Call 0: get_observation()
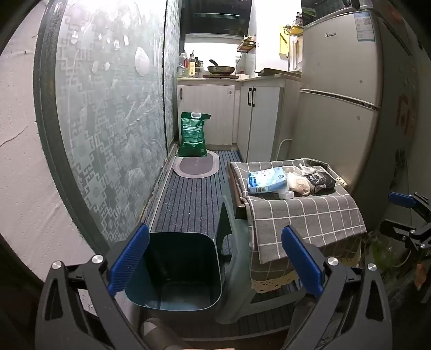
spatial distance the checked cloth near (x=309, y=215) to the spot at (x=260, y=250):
11.5 centimetres.
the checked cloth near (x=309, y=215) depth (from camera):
25.9 centimetres.
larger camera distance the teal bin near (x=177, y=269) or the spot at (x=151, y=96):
The spot at (x=151, y=96).
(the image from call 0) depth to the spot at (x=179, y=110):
144.8 centimetres.
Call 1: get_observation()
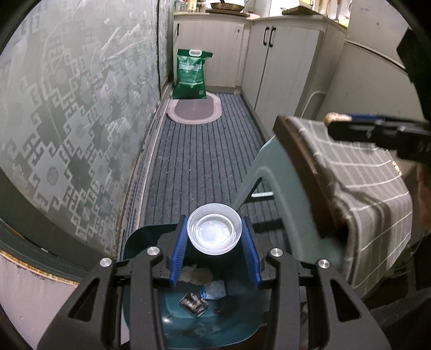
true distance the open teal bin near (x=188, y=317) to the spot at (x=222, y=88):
154.0 centimetres.
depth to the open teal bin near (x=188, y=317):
36.0 centimetres.
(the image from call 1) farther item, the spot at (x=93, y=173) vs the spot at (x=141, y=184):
The spot at (x=141, y=184).
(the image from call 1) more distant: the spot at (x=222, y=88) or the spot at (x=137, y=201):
The spot at (x=222, y=88).
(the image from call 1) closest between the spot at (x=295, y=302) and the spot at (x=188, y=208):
The spot at (x=295, y=302).
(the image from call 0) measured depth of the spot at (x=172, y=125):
156.1 centimetres.
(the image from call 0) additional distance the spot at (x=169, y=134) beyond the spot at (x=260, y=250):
118.8 centimetres.
